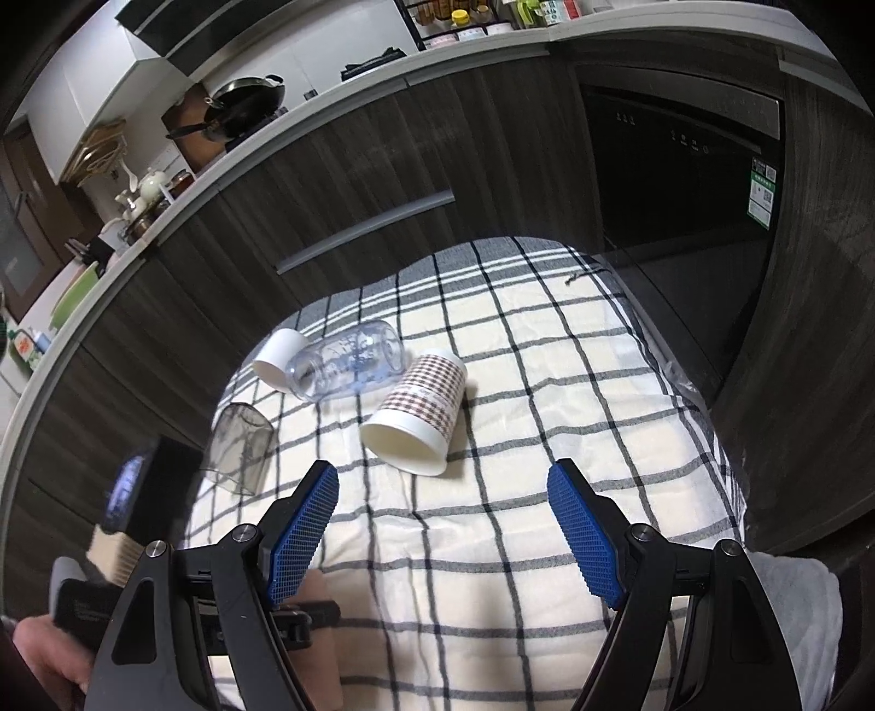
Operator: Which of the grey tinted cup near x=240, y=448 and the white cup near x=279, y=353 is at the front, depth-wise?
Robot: The grey tinted cup
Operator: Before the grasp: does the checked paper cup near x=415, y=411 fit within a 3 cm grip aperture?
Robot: No
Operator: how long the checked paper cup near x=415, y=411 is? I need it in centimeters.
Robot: 10.4 cm
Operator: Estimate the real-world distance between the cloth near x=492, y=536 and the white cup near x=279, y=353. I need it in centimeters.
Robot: 31.4 cm
